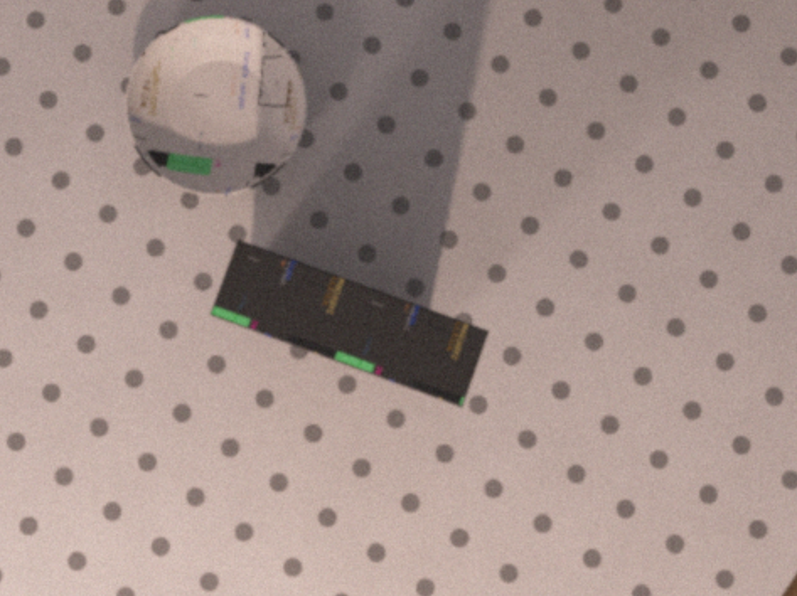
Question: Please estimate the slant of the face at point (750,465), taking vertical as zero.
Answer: roughly 90 deg

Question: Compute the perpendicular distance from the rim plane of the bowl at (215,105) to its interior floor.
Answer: roughly 1 inch

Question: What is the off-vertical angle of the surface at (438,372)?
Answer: roughly 90 deg

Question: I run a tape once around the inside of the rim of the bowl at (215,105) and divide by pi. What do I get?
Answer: roughly 4 inches

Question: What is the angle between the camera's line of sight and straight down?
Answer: roughly 6 deg

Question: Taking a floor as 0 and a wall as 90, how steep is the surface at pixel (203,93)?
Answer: roughly 0 deg

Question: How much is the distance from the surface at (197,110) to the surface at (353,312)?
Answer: roughly 10 inches

